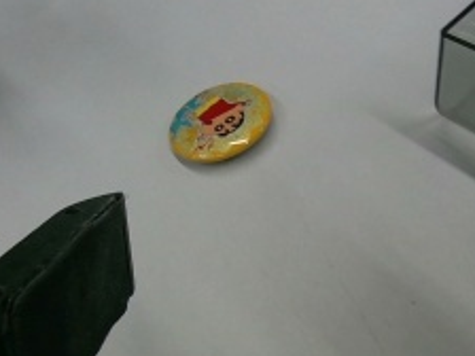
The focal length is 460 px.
how wide the round cartoon badge at (221, 121) is?
=> 1.7 inches
At what distance from the camera does the round cartoon badge at (221, 121) appear?
=> 7.2 inches
